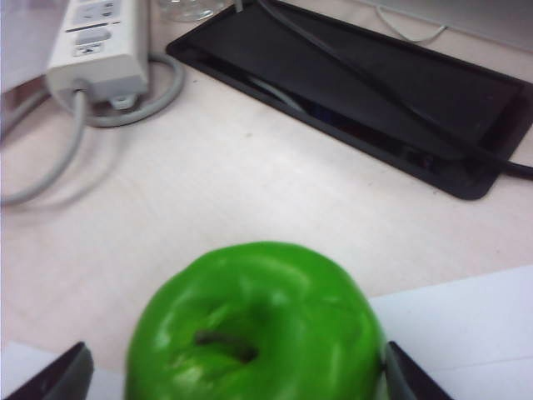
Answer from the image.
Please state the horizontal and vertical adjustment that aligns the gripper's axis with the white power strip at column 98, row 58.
4.0 inches left and 1.3 inches up.
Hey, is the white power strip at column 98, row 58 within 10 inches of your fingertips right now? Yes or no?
Yes.
